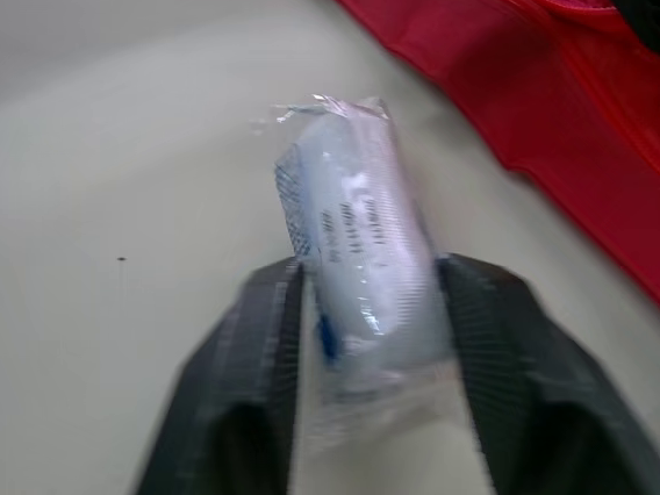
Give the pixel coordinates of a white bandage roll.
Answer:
[358,235]

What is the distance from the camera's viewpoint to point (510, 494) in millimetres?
67

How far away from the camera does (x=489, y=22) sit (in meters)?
0.152

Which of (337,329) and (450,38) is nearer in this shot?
(337,329)

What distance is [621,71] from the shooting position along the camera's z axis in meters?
0.139

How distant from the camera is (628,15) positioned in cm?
11.3

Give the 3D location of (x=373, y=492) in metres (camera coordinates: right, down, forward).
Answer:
(0.009, 0.050, 0.093)

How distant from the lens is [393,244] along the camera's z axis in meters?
0.097

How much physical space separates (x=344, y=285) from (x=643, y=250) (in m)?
0.087

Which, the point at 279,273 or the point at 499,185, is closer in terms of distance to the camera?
the point at 279,273

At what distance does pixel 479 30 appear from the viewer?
153mm

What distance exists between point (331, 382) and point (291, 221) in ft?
0.128

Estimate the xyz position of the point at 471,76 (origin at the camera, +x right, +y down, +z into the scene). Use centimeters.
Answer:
(4.7, -5.7, 15.2)

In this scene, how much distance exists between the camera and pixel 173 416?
59 mm

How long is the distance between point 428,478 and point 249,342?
0.055 metres

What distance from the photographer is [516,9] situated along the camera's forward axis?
0.485ft

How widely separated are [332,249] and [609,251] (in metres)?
0.081

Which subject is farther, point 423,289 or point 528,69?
point 528,69
